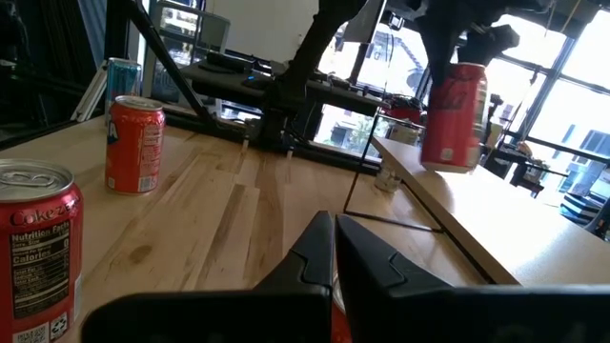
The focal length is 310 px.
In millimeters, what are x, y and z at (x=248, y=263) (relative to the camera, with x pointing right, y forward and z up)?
(-74, 359, -106)

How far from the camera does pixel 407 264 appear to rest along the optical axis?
67 mm

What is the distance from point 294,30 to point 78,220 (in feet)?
10.567

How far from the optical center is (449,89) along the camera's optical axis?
0.358m

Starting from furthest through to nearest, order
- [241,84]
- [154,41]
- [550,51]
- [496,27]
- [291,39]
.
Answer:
[550,51], [291,39], [241,84], [154,41], [496,27]

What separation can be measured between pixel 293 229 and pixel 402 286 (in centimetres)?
40.6

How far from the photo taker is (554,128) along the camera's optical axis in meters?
3.712

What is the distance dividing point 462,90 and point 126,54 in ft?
2.313

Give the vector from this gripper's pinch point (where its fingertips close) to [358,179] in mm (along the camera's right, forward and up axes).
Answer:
(103, 639, 0)

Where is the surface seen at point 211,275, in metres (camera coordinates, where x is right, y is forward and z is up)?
(-0.106, 0.325, -0.109)

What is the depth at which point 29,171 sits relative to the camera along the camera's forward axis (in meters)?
0.191

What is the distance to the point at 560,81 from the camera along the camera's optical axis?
11.647 feet

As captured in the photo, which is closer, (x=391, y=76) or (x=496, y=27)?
(x=496, y=27)

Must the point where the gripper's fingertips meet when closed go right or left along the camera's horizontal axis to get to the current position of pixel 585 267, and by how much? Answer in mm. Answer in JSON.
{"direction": "right", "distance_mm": 211}

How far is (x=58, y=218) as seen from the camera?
0.185 m

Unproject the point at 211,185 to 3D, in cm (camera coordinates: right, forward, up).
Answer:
(-16.5, 50.5, -2.2)

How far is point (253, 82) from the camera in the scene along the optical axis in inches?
45.20

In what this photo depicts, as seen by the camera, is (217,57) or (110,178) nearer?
(110,178)

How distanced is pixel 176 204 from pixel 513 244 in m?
0.394

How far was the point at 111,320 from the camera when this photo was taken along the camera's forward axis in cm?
3.4

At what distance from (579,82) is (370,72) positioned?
7.979ft

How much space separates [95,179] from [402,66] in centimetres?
359.7

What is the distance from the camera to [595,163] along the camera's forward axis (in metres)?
3.868

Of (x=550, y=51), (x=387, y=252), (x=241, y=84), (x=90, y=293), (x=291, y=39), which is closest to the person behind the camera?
(x=387, y=252)

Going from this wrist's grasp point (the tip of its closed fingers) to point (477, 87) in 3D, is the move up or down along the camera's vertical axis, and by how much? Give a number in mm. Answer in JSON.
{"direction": "up", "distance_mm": 114}

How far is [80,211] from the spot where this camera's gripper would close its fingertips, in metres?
0.190

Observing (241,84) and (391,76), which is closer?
(241,84)
